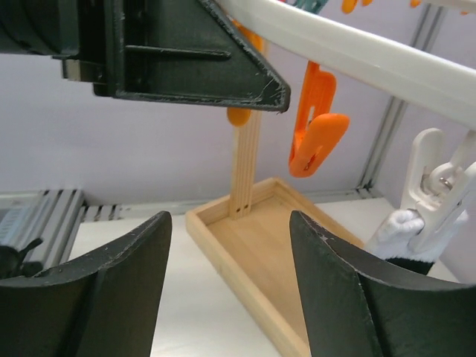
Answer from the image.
Q1. Please report the distance between the lens and the orange clip at <314, 141>. Reply in plain English.
A1. The orange clip at <314, 141> sits about 13.5 cm away.

Q2. how far sideways is the orange clip at <314, 141> from the tool tip
Reply in plain English.
A2. Best guess: 3.9 cm right.

